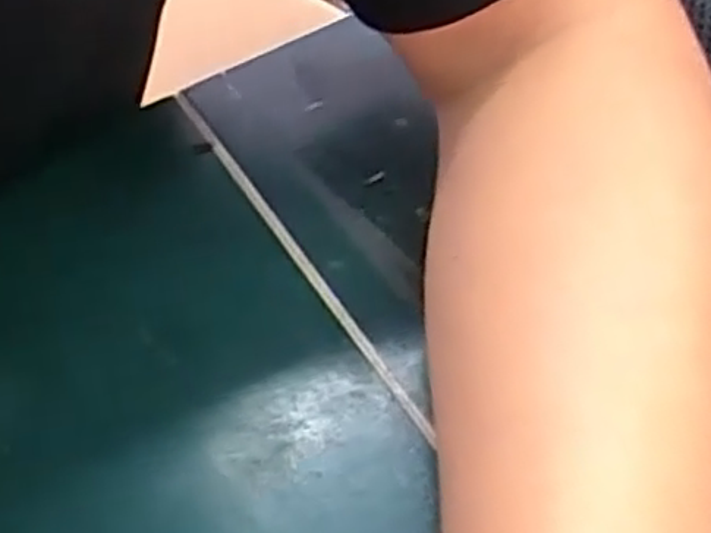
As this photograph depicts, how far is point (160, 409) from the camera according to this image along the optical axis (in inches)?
12.59

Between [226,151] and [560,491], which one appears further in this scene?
[226,151]

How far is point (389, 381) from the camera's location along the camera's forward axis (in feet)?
1.03

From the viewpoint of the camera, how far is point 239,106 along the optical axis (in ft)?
1.24

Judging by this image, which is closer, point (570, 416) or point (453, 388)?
point (570, 416)

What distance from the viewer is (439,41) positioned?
29.8 centimetres

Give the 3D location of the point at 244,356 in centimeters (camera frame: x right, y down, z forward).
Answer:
(-3.8, 3.1, 32.6)

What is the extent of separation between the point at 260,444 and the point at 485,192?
111 millimetres

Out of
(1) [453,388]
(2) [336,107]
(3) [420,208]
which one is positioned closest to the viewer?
(1) [453,388]

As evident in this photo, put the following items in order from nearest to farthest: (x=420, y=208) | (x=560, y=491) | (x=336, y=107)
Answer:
(x=560, y=491)
(x=420, y=208)
(x=336, y=107)

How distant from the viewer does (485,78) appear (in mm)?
292

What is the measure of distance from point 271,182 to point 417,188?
0.05 metres

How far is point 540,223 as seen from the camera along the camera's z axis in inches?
9.85

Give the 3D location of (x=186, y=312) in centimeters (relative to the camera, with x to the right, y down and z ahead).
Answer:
(-5.9, 1.6, 33.4)

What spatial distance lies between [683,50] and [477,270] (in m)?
0.10

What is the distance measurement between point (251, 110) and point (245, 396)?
0.12 m

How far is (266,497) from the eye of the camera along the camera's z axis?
30.5cm

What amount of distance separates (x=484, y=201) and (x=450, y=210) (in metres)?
0.02

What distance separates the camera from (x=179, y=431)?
0.32 m

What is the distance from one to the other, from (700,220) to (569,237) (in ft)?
0.13

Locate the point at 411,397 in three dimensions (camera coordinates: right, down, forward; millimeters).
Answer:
(17, 41, 308)

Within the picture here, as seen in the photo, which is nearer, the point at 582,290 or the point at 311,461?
the point at 582,290

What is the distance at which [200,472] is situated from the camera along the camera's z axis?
12.21 inches
